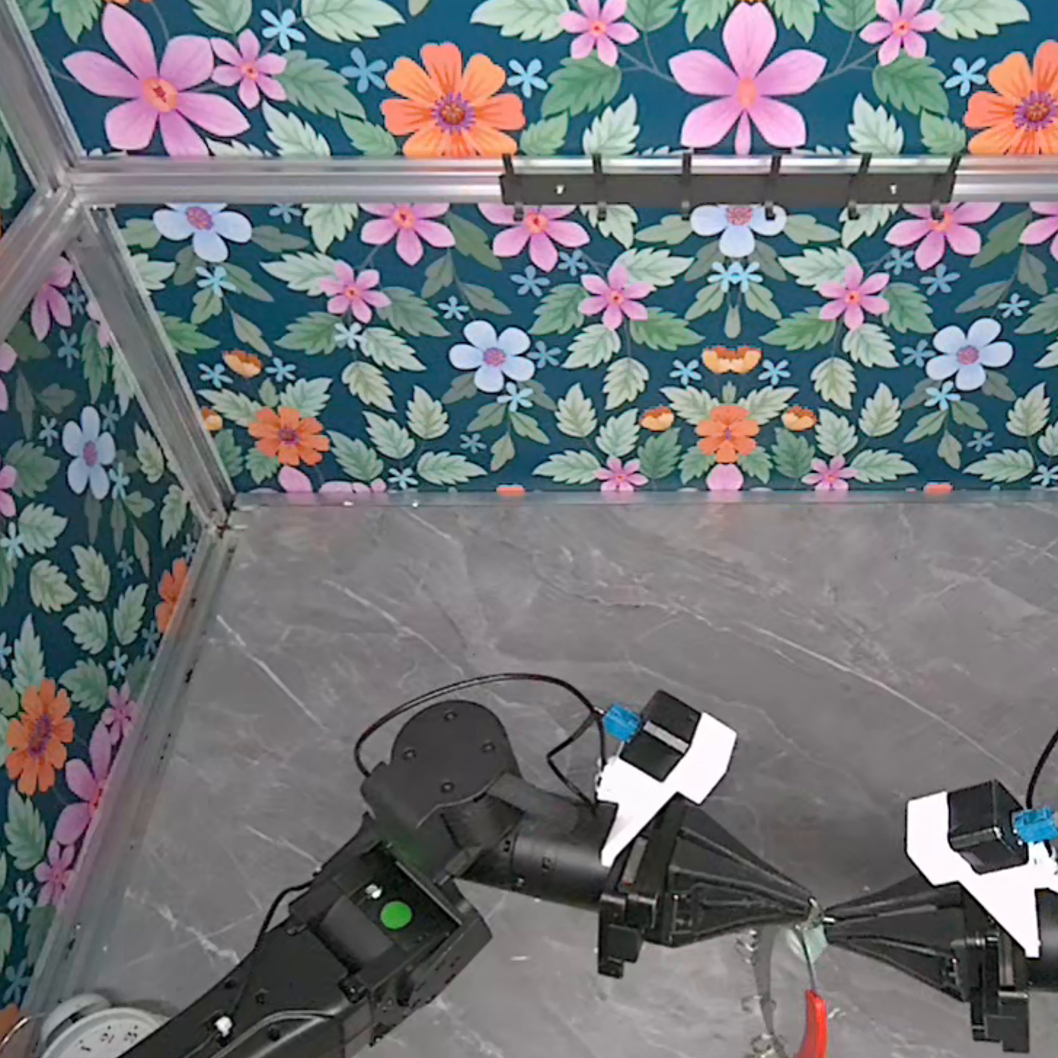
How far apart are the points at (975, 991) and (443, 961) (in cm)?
27.1
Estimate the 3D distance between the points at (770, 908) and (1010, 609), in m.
0.669
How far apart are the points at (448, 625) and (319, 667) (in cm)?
13.6
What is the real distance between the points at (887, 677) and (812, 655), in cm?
7.8
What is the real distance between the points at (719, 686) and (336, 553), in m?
0.452
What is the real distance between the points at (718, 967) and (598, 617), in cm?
39.0
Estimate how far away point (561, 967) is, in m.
0.895
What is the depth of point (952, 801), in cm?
49.1
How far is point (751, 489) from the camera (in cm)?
126.4
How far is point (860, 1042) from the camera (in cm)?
85.6
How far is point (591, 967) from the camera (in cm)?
89.8
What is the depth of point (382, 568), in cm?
118.0
